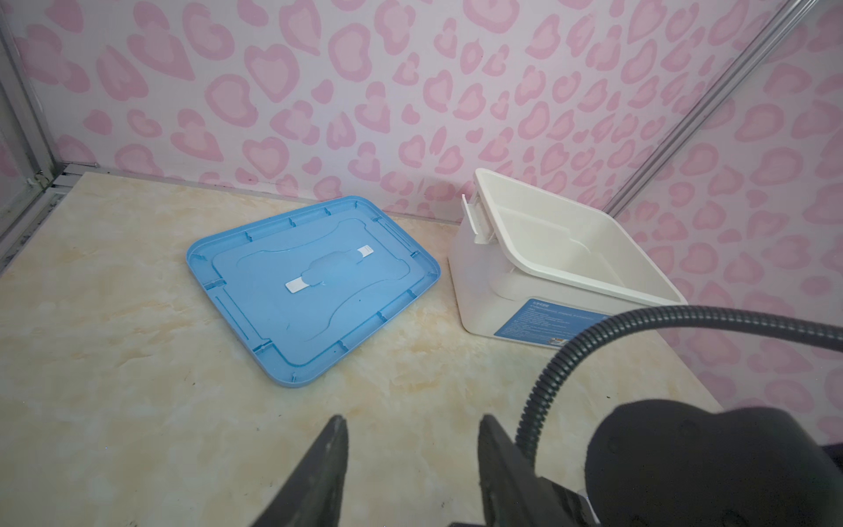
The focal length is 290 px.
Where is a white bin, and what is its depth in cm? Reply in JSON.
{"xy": [531, 280], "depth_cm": 38.1}
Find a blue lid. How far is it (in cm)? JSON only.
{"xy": [311, 275], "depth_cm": 44.1}
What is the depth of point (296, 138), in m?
0.52
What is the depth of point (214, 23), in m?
0.39
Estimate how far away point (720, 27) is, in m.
0.58
